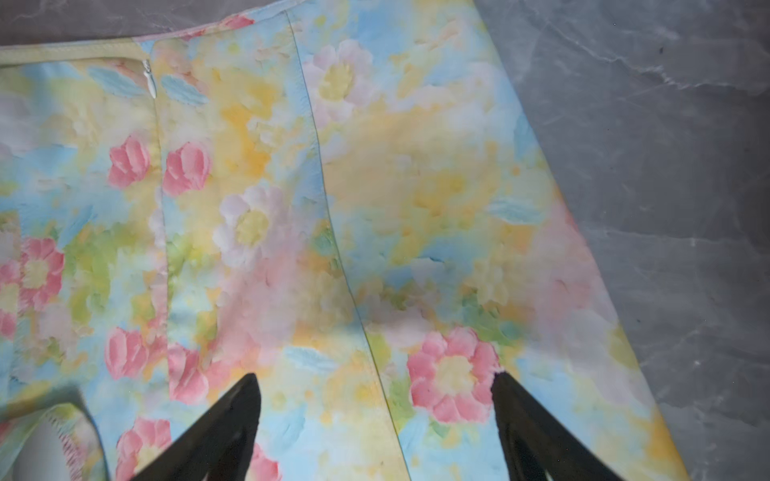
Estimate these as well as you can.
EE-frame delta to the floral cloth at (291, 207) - Left: 48 mm, up: 27 mm, forward: 89 mm.
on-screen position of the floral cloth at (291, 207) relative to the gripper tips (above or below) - Above.
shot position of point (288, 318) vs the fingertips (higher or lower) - Higher.
